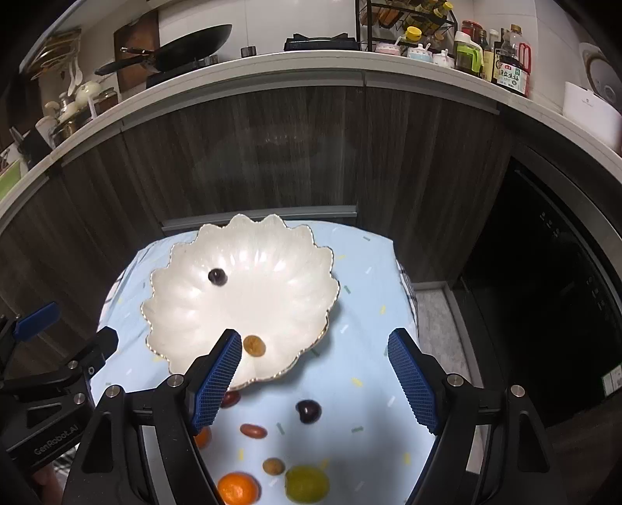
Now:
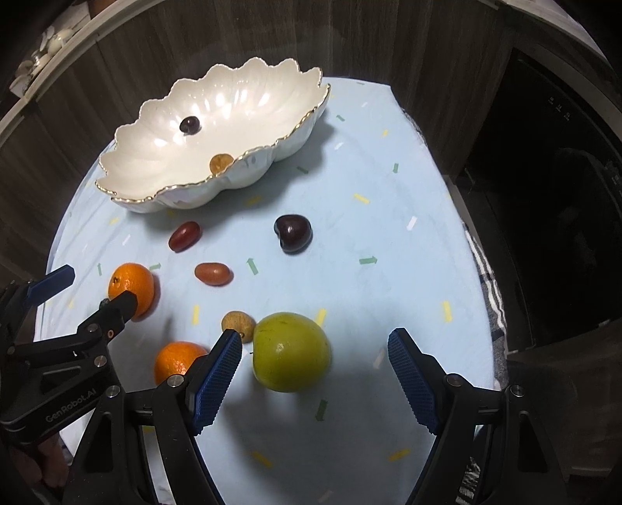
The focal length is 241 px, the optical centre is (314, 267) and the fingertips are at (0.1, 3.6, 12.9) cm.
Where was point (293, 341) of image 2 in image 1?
[309, 484]
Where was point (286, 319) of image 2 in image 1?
[303, 472]
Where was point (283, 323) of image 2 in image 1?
[302, 475]
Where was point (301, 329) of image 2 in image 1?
[312, 477]
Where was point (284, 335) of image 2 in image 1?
[303, 481]
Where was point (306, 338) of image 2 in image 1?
[316, 481]
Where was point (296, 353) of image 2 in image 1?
[310, 489]
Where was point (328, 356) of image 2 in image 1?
[330, 484]
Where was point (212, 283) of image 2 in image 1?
[252, 437]
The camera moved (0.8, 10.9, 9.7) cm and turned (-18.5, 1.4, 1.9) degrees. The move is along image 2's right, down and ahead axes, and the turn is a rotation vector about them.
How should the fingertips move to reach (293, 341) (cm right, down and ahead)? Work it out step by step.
In image 1: (309, 484)
Lens distortion: too large to triangulate
Estimated depth ~ 12.1 cm
Right of the camera ~ -1.1 cm
Down from the camera ~ 3.9 cm
Offset = (right, down, depth) - fingertips = (-1.1, 3.9, 12.1) - (0.1, 3.6, 12.9) = (-1.2, 0.3, -0.8) cm
Between the fingers? yes
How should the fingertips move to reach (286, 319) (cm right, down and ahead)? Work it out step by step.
In image 1: (303, 472)
Lens distortion: too large to triangulate
Estimated depth ~ 12.9 cm
Right of the camera = (x - centre x) * depth / focal length = (286 - 314) * 12.9 / 241 = -1.5 cm
Down from the camera = (y - centre y) * depth / focal length = (319 - 267) * 12.9 / 241 = 2.8 cm
Offset = (right, down, depth) - fingertips = (-1.5, 2.8, 12.9) - (0.1, 3.6, 12.9) = (-1.6, -0.8, 0.0) cm
Between the fingers? yes
